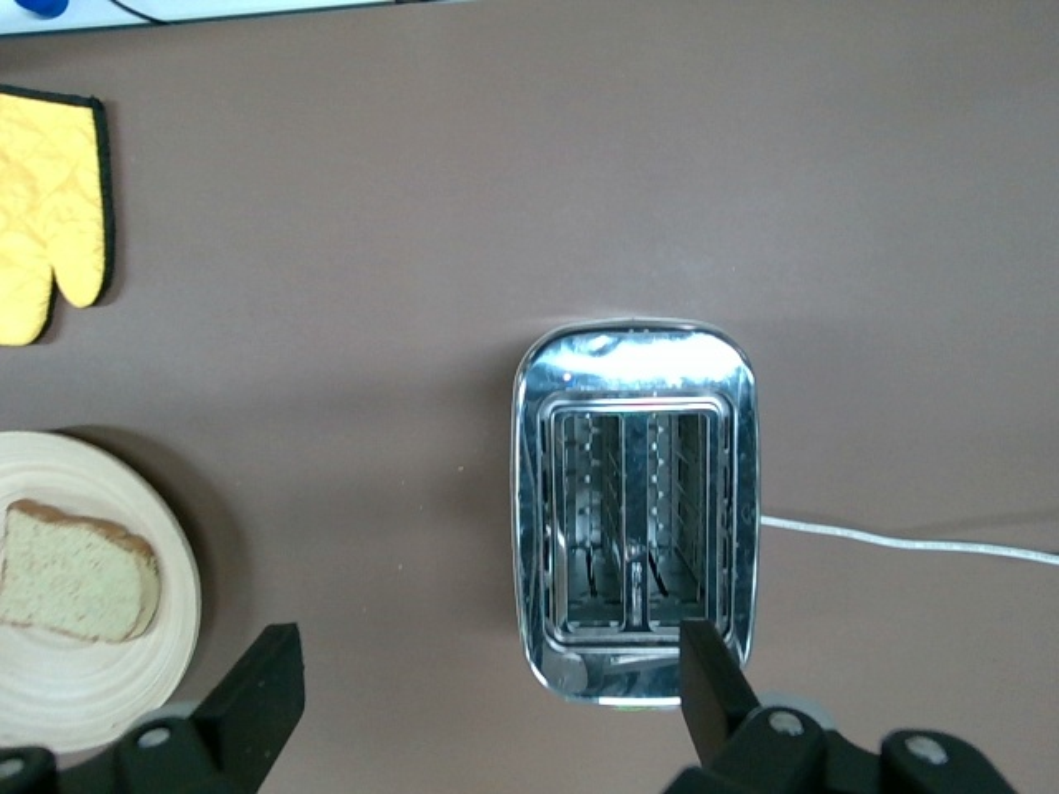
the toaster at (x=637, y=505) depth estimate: 39.6 cm.
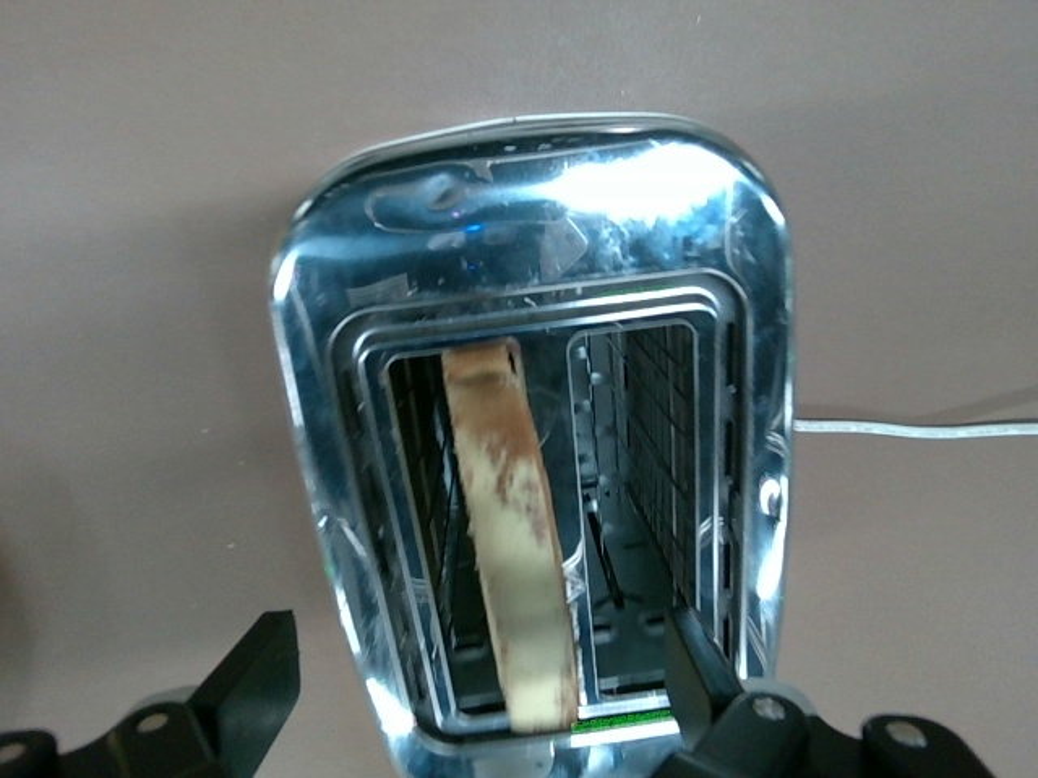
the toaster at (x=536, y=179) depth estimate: 16.0 cm.
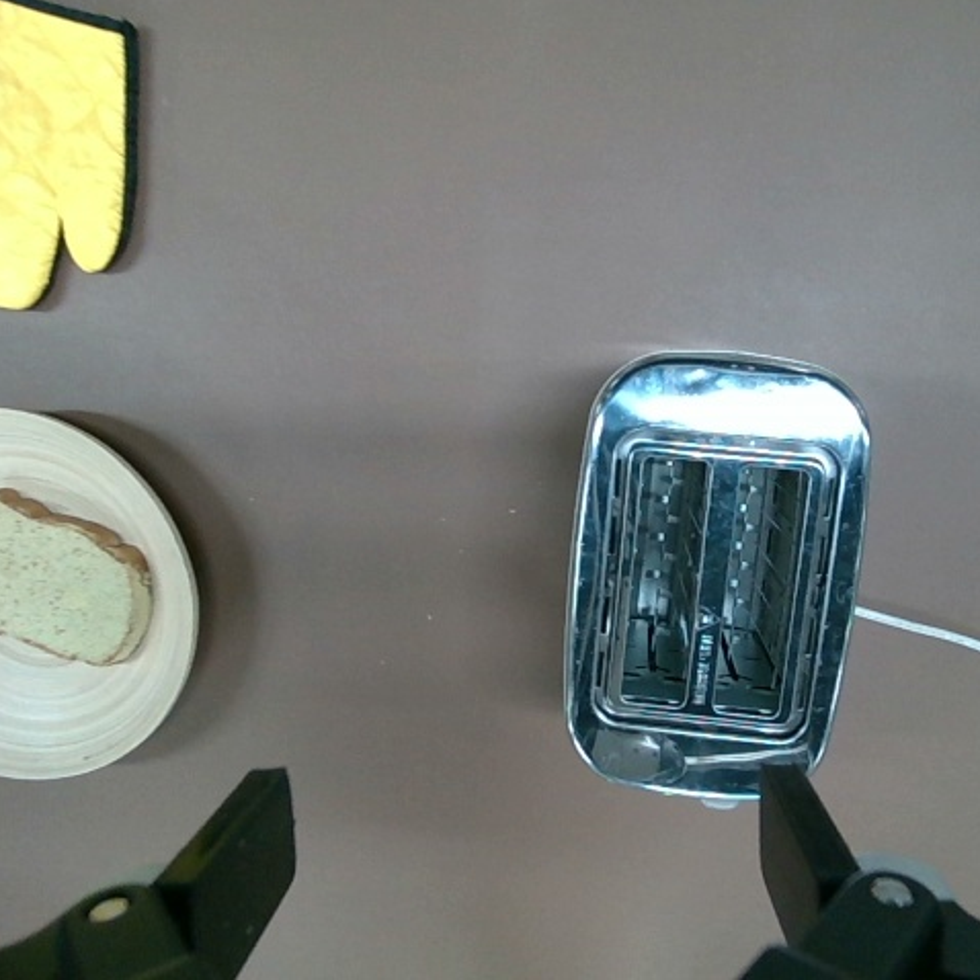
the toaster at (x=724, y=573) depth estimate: 42.6 cm.
